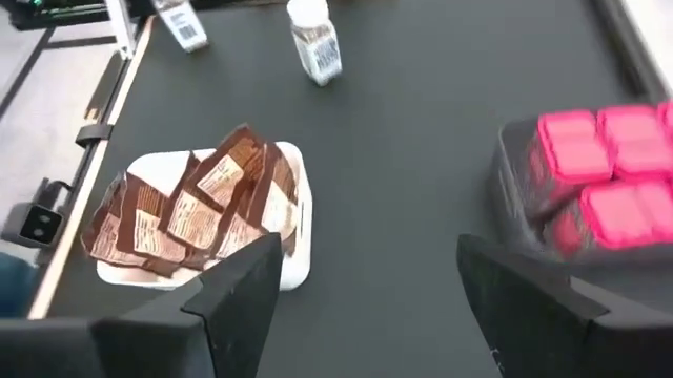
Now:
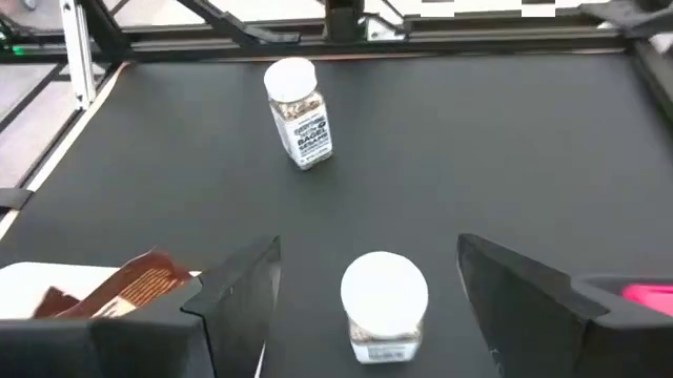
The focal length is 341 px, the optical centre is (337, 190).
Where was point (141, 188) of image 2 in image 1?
[197, 113]
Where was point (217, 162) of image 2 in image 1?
[252, 87]
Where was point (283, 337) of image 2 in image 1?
[324, 195]
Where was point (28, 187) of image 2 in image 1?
[108, 122]
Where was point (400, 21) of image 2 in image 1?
out of view
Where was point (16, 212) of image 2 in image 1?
[106, 141]
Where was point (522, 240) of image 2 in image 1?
[486, 118]
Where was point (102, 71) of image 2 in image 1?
[134, 24]
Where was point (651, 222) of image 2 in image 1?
[578, 95]
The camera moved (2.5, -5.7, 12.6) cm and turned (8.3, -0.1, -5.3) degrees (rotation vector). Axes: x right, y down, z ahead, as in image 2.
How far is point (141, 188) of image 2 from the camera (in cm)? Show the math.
Same point in image 1: (197, 113)
Lens distortion: small
Without the rotation = (197, 113) rotated by (-8.3, 0.1, 5.3) degrees = (206, 151)
Parallax in x = 206 − 141 = 65 px
Pixels from centre = 206 − 337 = -131 px
Depth = (focal length × move right − pixels from centre × move ahead) / parallax = (341 × 2.5 − (-131) × 12.6) / 65 = (852.5 − (-1650.6)) / 65 = 2503.1 / 65 = 38.5 cm
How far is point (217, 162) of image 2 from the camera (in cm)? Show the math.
Same point in image 1: (252, 87)
Lens distortion: small
Without the rotation = (252, 87) rotated by (-8.3, 0.1, 5.3) degrees = (263, 132)
Parallax in x = 263 − 217 = 46 px
Pixels from centre = 263 − 337 = -74 px
Depth = (focal length × move right − pixels from centre × move ahead) / parallax = (341 × 2.5 − (-74) × 12.6) / 46 = (852.5 − (-932.4)) / 46 = 1784.9 / 46 = 38.8 cm
